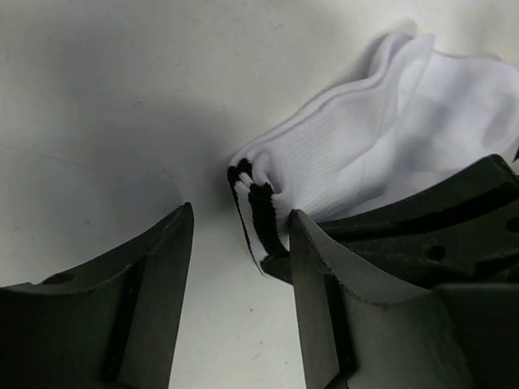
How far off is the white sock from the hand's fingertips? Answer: approx. 10.3 centimeters
